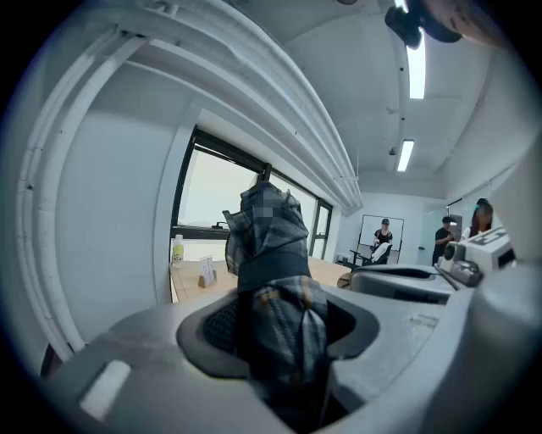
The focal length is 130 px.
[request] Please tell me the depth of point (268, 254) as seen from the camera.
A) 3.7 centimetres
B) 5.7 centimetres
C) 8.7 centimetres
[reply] C)
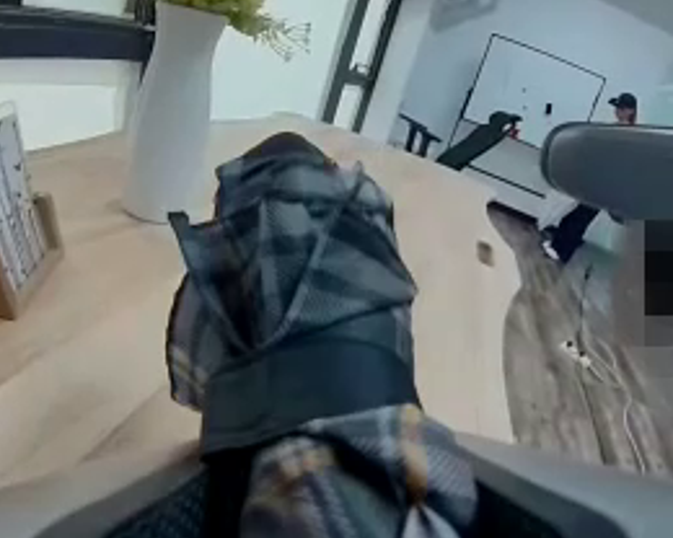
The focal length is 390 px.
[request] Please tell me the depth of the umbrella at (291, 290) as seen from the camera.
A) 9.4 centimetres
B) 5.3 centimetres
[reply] A)
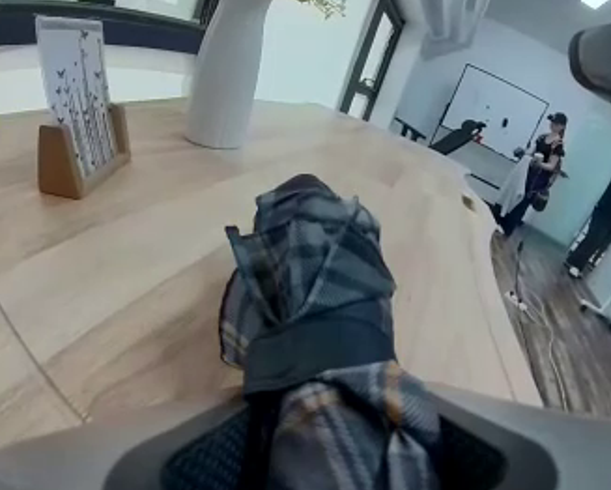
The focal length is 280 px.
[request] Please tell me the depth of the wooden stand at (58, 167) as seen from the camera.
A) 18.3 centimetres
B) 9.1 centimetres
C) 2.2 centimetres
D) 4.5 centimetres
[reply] A)
